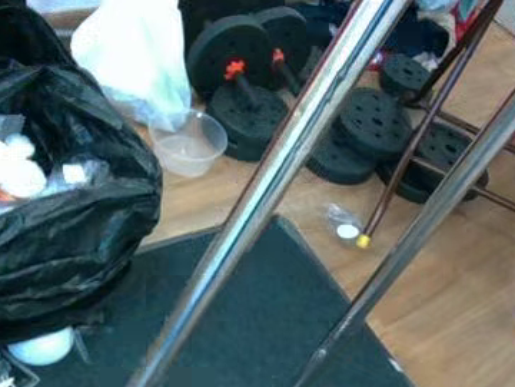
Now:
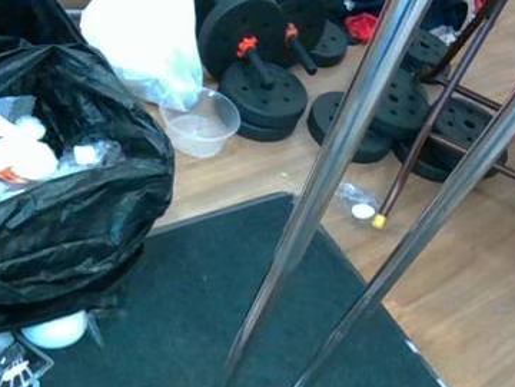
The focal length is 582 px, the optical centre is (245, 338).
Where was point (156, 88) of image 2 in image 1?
[145, 108]
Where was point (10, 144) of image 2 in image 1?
out of view
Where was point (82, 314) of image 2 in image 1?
[68, 331]
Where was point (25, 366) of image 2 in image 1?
[10, 382]
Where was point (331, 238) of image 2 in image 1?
[316, 258]
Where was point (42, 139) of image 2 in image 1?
[31, 158]
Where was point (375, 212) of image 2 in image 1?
[359, 233]
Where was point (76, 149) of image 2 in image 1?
[65, 168]
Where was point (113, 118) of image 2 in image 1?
[102, 138]
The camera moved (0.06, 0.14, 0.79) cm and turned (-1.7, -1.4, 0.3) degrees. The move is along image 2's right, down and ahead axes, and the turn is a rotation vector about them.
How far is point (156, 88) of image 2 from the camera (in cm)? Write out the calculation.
Same point in image 1: (145, 108)
Lens distortion: small
Corrected for the turn = (145, 108) rotated by (1.7, 1.4, -0.3) degrees = (157, 89)
Shift in x = 157 - 156 = 1 px, too small to triangulate
Estimated depth ~ 118.4 cm
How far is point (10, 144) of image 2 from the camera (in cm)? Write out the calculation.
Same point in image 1: out of view, so can't triangulate
Estimated depth ~ 81.5 cm
